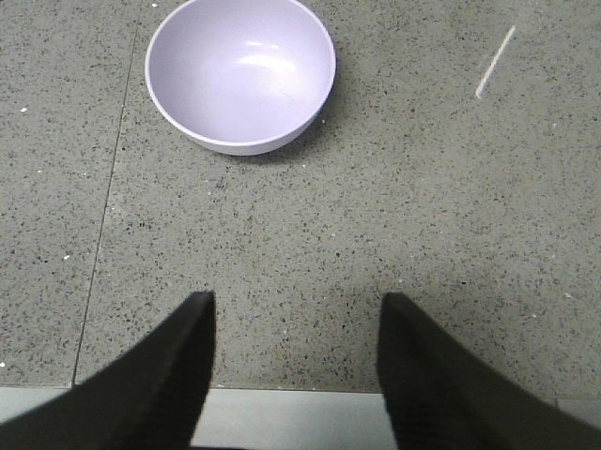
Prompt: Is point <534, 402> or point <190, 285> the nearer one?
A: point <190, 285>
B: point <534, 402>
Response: B

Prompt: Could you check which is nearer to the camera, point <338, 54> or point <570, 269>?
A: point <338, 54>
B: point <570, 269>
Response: B

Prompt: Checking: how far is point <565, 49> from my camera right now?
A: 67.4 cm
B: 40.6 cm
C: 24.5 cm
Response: B

